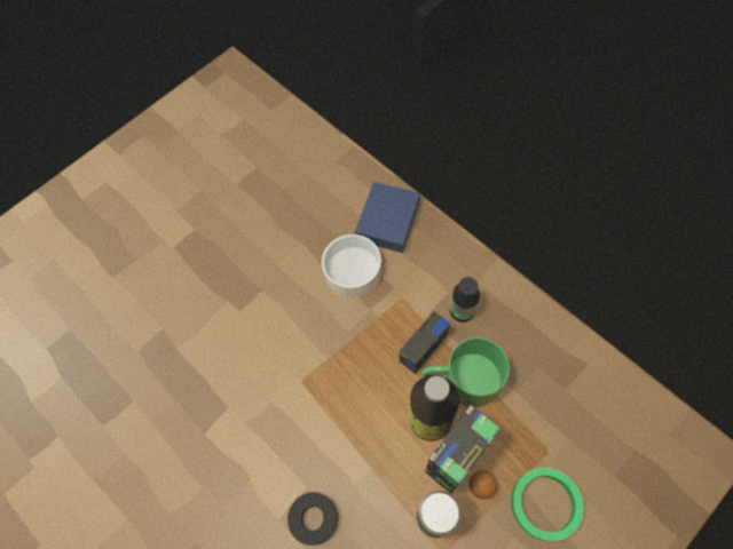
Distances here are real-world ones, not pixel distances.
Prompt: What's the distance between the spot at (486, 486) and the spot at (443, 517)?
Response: 125 millimetres.

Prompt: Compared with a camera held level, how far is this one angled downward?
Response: 65°.

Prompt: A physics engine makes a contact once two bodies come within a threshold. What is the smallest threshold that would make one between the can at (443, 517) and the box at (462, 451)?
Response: 14 millimetres.

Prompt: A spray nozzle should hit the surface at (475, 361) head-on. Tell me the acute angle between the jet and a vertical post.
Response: 1°.

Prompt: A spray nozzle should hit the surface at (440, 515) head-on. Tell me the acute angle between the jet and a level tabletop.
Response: 90°.

